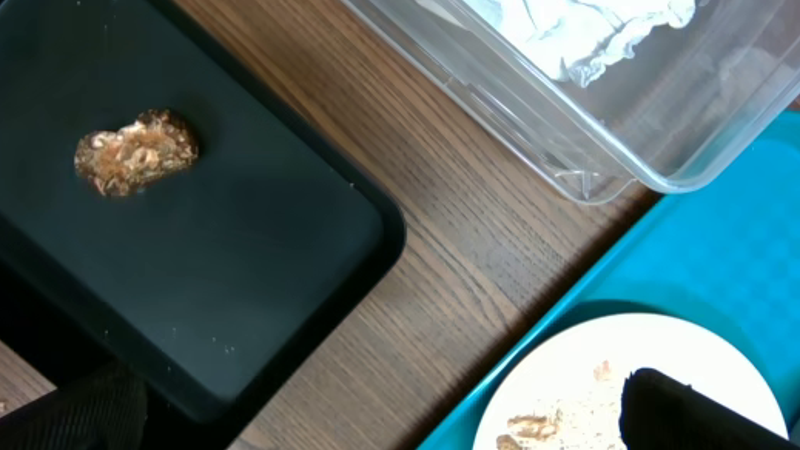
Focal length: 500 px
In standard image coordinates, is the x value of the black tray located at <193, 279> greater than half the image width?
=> no
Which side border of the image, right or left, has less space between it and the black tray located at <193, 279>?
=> left
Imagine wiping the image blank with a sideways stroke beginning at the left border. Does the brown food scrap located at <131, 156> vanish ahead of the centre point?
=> yes
